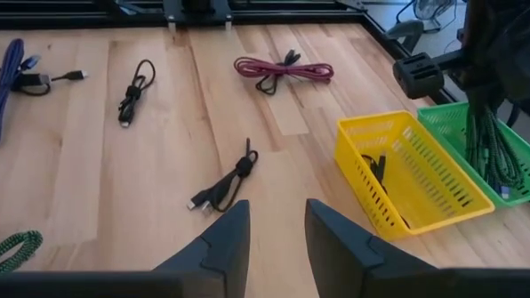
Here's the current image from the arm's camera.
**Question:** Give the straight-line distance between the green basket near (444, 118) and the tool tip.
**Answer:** 15.9 inches

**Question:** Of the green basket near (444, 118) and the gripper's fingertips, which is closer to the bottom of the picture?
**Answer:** the gripper's fingertips

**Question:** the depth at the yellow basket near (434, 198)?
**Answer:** 13.7 inches

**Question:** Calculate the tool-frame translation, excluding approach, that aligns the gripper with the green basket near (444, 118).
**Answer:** right: 10.2 inches; down: 1.2 inches

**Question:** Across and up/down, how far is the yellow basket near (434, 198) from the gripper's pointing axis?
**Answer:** right: 8.3 inches; down: 4.3 inches

